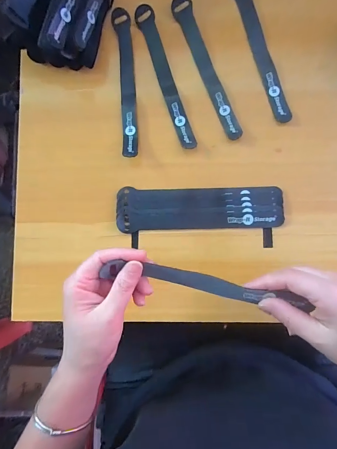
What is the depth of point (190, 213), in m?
0.34
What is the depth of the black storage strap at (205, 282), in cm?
25.6
